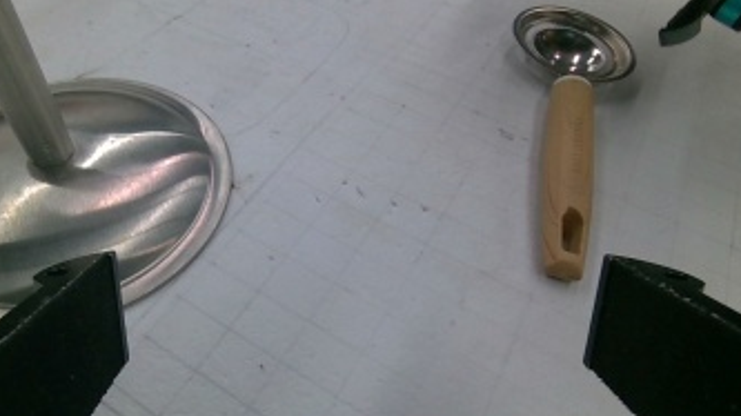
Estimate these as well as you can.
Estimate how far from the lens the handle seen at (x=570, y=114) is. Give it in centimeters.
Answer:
23.7
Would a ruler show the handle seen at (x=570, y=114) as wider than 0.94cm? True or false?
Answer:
true
